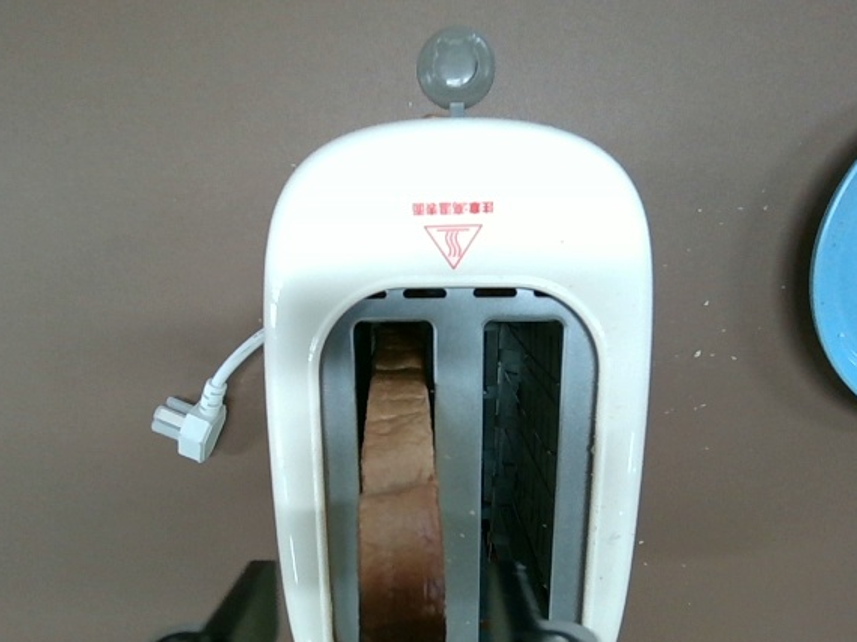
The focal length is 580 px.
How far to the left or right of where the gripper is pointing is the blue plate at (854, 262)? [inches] right 10.1 in
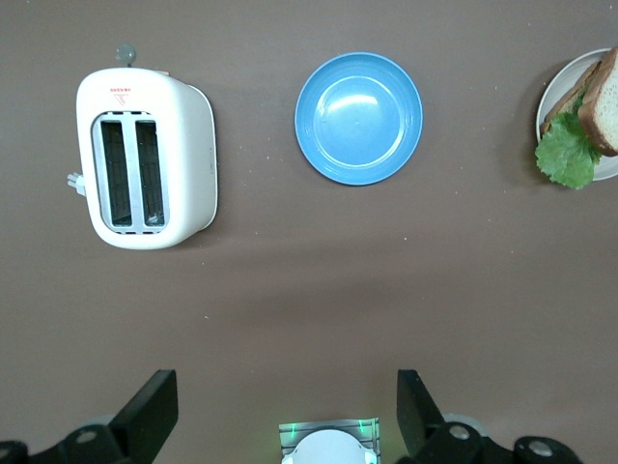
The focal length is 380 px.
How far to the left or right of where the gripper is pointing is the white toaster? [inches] left 8.0 in
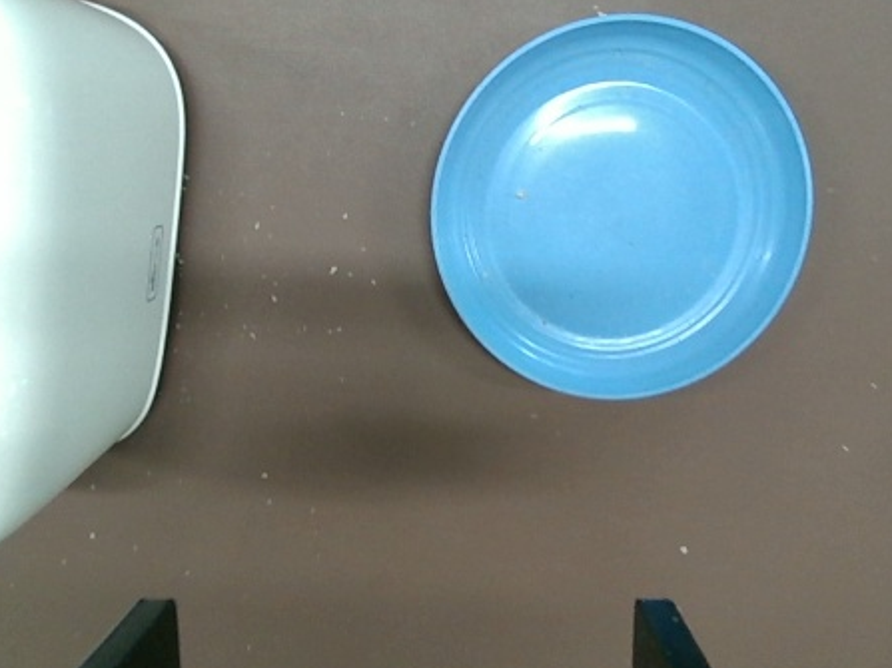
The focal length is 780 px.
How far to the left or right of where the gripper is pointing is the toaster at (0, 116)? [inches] left 5.4 in
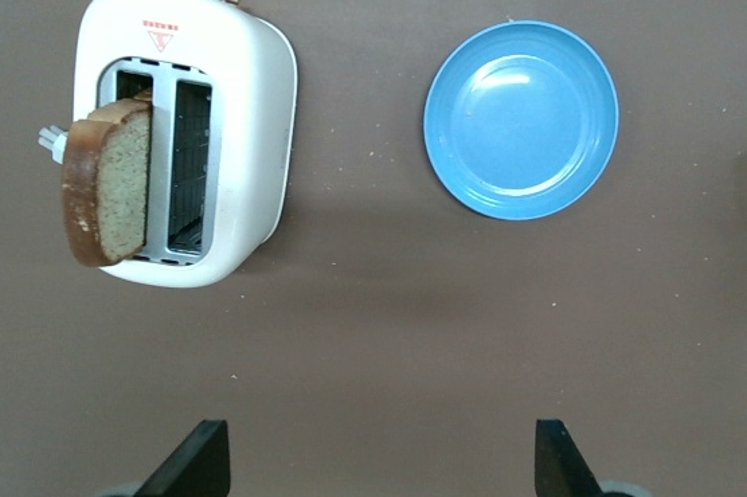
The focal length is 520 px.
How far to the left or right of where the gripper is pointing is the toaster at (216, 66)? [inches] left 5.2 in
